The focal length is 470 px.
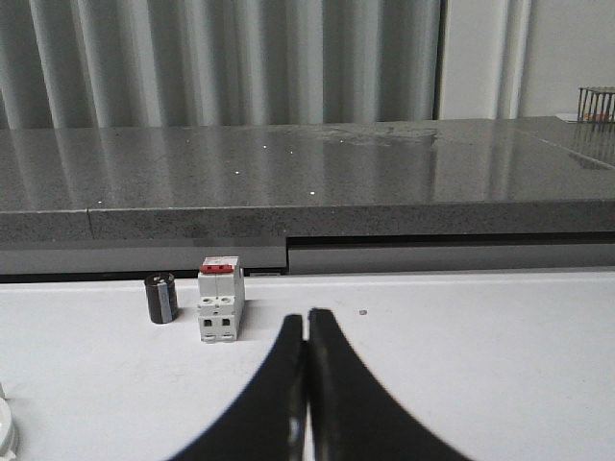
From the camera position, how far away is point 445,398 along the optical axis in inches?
15.31

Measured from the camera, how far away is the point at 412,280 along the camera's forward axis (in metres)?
0.57

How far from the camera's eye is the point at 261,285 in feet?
1.87

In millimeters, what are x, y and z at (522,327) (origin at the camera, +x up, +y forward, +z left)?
(-108, 479, -219)

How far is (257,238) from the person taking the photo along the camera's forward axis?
0.59m

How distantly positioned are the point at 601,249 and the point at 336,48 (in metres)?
0.72

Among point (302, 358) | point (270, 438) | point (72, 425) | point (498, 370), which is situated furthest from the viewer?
point (498, 370)

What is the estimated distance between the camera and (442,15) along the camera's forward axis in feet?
3.45

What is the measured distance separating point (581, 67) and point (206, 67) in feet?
2.81

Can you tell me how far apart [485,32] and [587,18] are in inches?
8.87

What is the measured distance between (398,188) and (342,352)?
1.717 feet

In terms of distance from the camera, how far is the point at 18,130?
109.3 centimetres

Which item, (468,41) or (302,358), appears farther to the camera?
(468,41)

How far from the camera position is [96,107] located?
1.13 m

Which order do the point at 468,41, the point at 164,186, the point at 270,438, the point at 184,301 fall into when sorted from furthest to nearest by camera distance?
1. the point at 468,41
2. the point at 164,186
3. the point at 184,301
4. the point at 270,438

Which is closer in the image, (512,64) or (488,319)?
(488,319)

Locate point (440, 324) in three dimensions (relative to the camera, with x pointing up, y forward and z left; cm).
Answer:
(-10.7, 48.6, -13.9)

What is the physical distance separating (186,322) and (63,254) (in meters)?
0.21

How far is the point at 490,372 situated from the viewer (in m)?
0.42

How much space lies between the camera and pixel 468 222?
549 millimetres

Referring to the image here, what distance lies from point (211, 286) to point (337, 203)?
17.9 centimetres

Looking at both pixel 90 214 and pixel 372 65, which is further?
pixel 372 65

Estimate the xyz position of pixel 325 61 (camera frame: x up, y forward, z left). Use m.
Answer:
(0.359, 1.080, -0.047)
